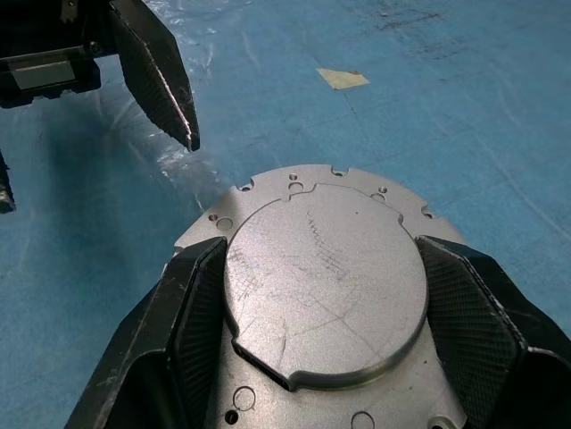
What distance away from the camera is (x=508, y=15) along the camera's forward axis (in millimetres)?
272

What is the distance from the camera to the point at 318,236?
9.9 cm

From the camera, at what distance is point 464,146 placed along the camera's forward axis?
0.18m

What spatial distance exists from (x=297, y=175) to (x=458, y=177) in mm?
95

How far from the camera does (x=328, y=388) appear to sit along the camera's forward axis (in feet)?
0.25

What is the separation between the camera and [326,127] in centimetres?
19.4

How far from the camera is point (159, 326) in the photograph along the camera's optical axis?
0.208 feet

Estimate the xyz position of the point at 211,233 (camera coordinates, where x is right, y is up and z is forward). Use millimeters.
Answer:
(-21, -5, 105)

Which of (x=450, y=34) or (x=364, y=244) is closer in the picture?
(x=364, y=244)

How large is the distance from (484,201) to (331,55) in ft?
0.47

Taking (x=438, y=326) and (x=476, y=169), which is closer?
(x=438, y=326)

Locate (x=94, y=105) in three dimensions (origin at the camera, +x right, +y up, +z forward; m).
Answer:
(-0.113, 0.066, 0.209)

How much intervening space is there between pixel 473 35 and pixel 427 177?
0.520ft

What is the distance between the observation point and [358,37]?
0.26 meters

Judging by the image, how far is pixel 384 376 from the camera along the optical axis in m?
0.08

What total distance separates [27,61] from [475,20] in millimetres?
299

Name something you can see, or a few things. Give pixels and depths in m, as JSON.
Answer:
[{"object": "motor housing", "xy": [325, 304], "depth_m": 0.086}]

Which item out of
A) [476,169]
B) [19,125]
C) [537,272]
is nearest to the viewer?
[537,272]
